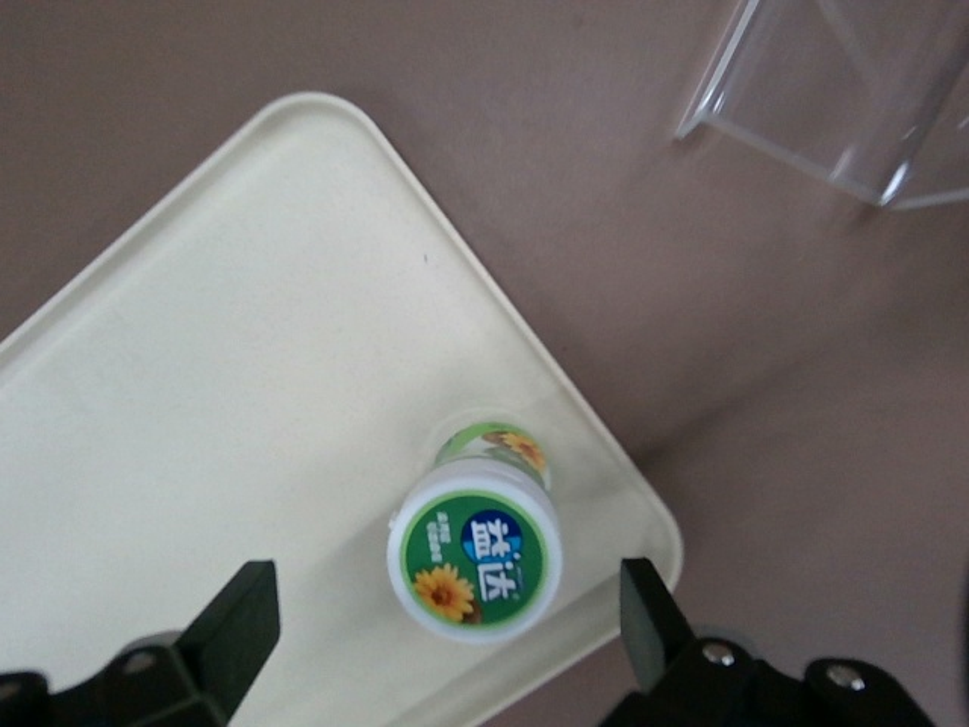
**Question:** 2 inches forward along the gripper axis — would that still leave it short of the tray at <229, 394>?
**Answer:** yes

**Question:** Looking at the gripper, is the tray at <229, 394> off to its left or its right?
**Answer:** left

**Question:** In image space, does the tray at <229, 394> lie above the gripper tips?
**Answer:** yes

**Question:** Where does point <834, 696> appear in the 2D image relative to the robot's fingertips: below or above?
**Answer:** below

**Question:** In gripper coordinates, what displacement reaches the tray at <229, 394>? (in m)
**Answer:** 0.111 meters to the left, 0.025 meters up and 0.115 meters forward

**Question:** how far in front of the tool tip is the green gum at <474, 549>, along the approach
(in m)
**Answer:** 0.016 meters

